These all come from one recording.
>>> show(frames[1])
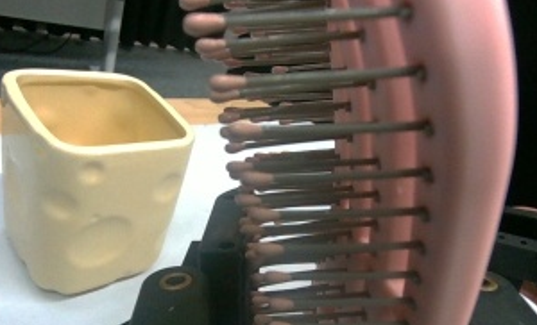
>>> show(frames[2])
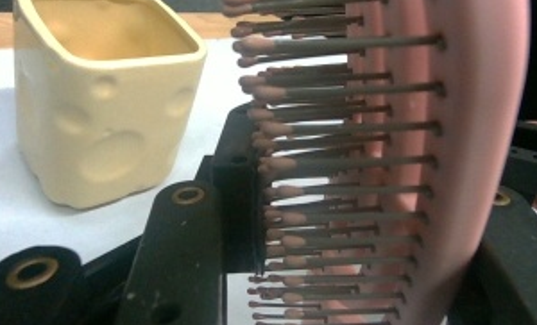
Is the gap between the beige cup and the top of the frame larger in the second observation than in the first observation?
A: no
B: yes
A
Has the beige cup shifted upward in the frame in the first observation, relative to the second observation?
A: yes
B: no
B
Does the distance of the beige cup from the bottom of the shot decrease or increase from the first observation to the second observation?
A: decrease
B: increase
B
